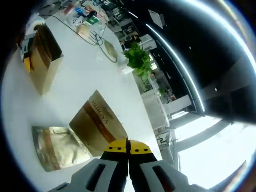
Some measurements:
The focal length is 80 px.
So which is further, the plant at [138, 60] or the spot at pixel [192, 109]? spot at pixel [192, 109]
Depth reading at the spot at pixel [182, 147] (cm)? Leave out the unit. 160
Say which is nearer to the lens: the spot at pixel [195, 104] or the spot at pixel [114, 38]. spot at pixel [114, 38]
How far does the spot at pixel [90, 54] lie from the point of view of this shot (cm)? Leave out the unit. 45
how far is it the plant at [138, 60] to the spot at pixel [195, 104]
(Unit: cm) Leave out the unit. 473
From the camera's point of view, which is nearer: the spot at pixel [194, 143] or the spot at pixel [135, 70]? spot at pixel [135, 70]
